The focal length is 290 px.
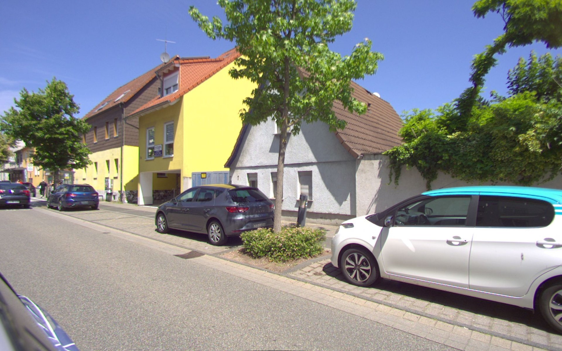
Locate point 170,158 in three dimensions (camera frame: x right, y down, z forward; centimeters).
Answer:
(-591, -85, 1626)

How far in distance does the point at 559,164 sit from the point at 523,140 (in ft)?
2.53

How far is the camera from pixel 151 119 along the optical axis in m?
18.0

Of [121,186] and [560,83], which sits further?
[121,186]

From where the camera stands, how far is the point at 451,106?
7.83m

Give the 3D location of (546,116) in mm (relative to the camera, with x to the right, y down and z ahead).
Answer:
(5433, -1129, 5876)

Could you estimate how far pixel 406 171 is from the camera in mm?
8100

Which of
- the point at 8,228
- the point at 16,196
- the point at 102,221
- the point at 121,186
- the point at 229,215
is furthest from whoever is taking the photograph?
the point at 121,186

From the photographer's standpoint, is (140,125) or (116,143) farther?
(116,143)

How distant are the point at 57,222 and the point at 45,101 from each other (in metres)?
10.4

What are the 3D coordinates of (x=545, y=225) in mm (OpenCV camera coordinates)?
(2774, 517, 3016)

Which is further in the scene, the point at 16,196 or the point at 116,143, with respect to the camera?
the point at 116,143

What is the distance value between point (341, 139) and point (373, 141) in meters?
2.77

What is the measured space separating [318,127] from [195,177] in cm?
778

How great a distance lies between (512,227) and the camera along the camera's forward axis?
3.17m

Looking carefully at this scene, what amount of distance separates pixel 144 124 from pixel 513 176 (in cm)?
1857

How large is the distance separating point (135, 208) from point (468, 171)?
16.3 meters

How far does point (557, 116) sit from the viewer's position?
5.76m

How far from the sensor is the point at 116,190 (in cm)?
2152

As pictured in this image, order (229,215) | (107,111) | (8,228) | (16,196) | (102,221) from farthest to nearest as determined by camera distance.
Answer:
(107,111), (16,196), (102,221), (8,228), (229,215)

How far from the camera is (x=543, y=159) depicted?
5.92 m

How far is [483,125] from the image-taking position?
706cm

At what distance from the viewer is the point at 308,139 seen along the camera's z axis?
34.0 feet
